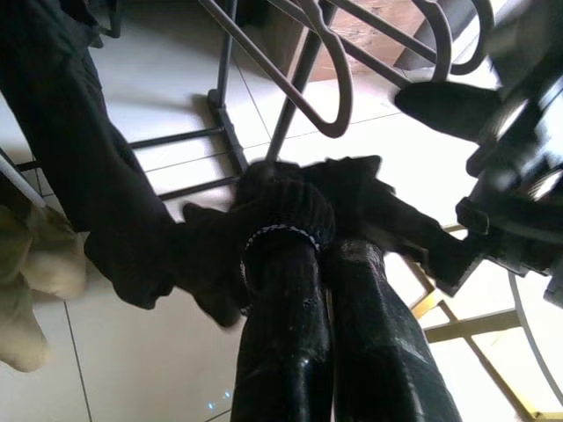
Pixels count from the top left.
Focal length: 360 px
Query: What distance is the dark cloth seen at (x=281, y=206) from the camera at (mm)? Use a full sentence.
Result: Along the camera's viewing axis, the dark cloth seen at (x=281, y=206) is 98 millimeters out.
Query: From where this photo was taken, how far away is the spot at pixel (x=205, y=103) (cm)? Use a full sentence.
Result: The spot at pixel (x=205, y=103) lies at roughly 100.1 centimeters from the camera.
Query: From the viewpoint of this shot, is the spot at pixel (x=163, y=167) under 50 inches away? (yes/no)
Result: Yes
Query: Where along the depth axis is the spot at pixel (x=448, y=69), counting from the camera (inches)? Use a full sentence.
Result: The camera is separated from the spot at pixel (x=448, y=69) by 10.0 inches.
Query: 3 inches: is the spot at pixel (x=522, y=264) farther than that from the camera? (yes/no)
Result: Yes
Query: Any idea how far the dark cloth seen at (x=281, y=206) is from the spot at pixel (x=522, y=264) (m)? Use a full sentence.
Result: The segment joining the dark cloth seen at (x=281, y=206) and the spot at pixel (x=522, y=264) has a length of 0.124 meters.
